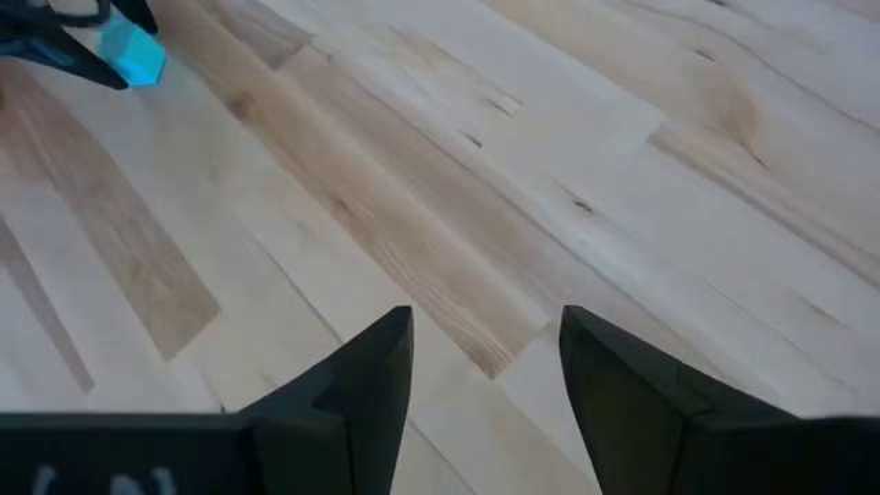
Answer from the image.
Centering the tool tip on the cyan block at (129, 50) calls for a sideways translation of 249 mm to the left.
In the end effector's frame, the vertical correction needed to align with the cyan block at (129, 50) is 81 mm up.
